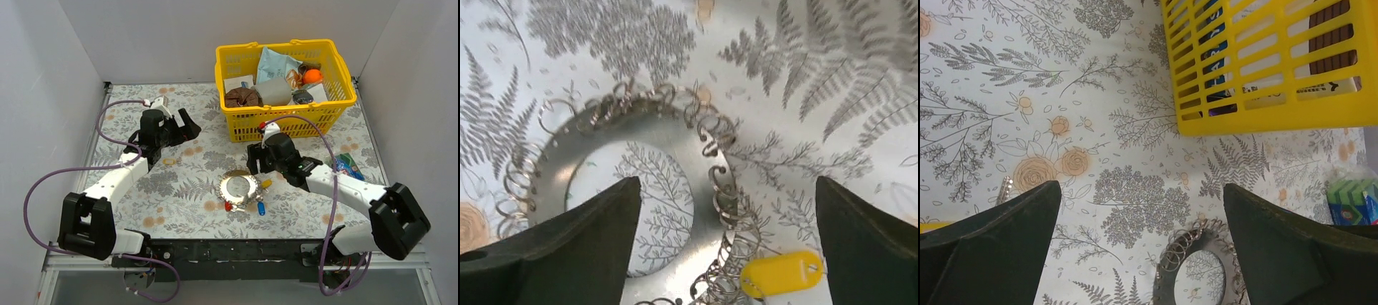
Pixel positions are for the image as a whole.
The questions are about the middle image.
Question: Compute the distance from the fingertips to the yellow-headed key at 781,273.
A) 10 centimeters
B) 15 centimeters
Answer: A

